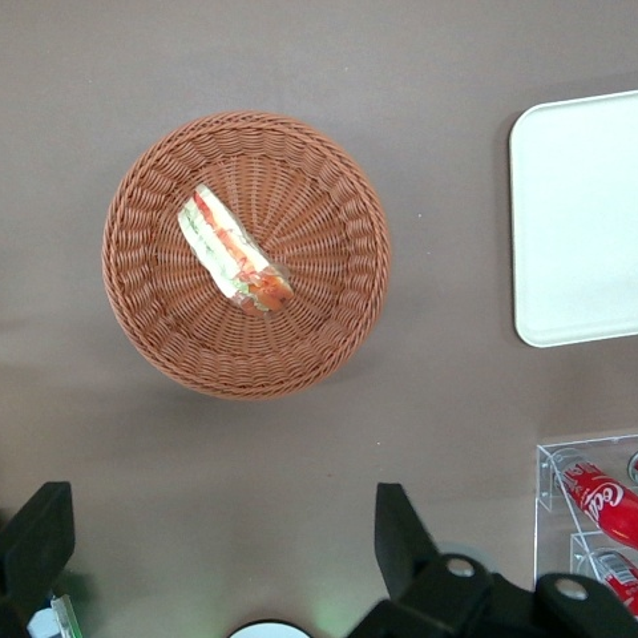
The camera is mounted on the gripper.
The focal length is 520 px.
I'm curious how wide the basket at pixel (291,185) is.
The basket at pixel (291,185): about 28.9cm.
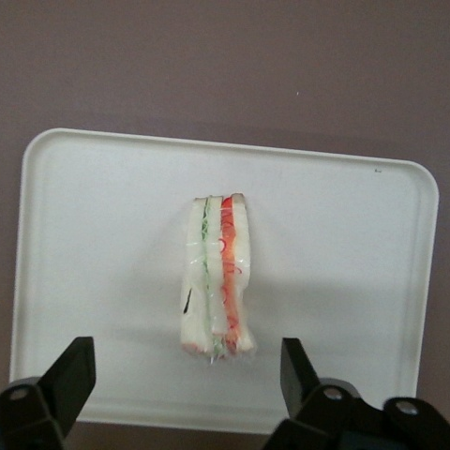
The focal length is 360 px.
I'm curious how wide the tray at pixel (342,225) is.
The tray at pixel (342,225): about 26.0cm.
